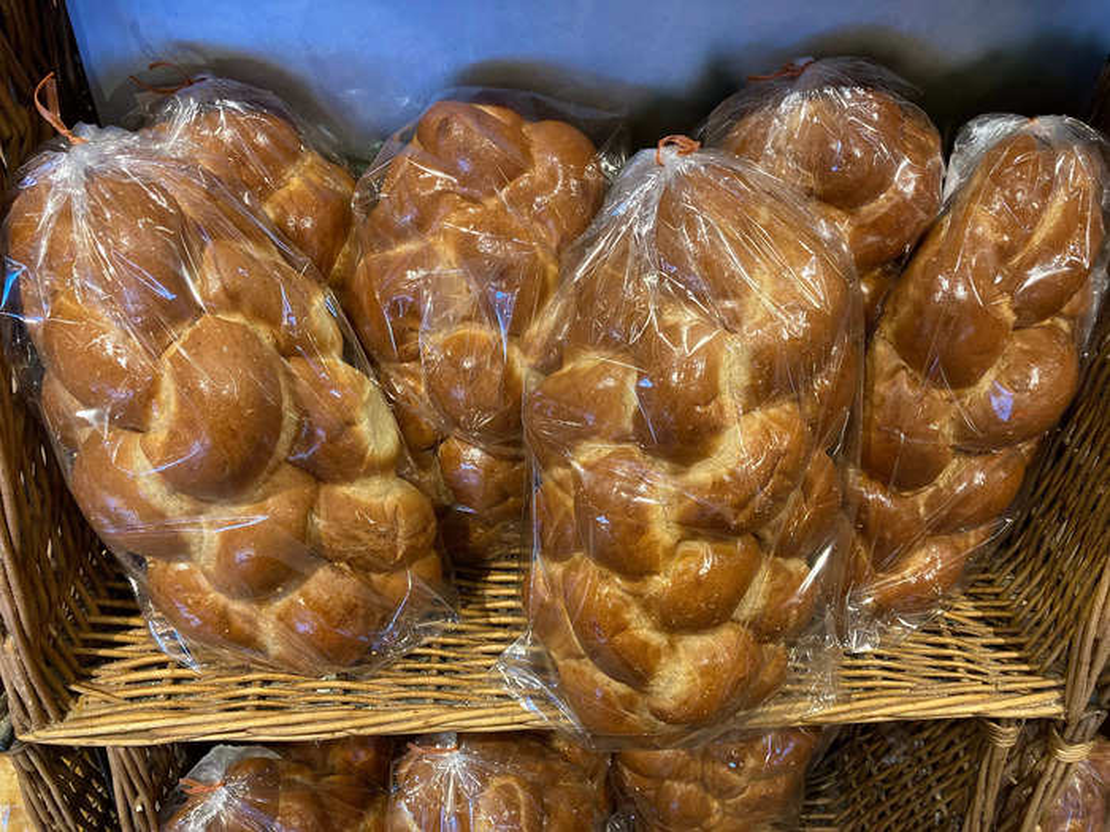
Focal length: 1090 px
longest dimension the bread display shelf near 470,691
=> 632 millimetres
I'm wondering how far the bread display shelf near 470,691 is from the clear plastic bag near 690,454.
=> 222 millimetres
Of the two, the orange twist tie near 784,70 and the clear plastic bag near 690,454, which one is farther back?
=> The orange twist tie
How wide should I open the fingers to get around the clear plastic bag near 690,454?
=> 170 millimetres
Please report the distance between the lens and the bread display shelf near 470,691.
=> 670 millimetres
